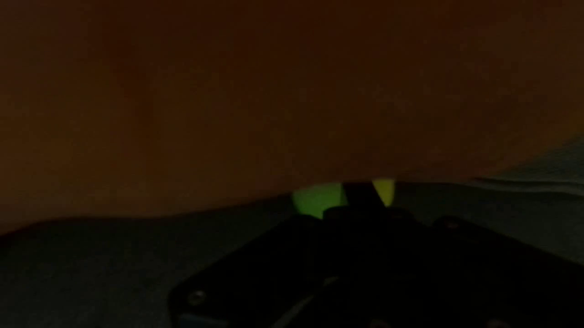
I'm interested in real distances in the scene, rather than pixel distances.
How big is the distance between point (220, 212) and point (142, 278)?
0.060 metres

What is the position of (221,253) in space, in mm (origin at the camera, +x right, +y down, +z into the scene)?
(-45, 55, 207)

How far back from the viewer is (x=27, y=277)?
19.3 cm

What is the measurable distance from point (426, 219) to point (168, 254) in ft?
0.553

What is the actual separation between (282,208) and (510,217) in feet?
0.499

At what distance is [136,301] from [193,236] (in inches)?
1.84

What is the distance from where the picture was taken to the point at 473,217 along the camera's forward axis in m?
0.224

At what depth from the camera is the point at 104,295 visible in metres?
0.190

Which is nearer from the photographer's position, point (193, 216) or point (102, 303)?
point (102, 303)

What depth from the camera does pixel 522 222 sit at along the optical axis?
0.221 m

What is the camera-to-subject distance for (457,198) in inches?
9.10

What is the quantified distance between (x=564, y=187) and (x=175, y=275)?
0.252 meters

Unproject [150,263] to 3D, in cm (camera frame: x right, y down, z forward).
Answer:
(-8.7, 6.0, 20.3)

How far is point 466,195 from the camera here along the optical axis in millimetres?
231

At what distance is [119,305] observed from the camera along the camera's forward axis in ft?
0.611

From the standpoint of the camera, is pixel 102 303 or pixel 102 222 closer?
pixel 102 303

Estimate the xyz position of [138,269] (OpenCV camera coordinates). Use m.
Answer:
(-0.093, 0.063, 0.200)

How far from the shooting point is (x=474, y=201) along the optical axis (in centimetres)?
23.0

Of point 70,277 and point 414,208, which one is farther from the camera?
point 414,208

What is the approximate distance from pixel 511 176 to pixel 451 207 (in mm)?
41

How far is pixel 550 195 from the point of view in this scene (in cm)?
22.7
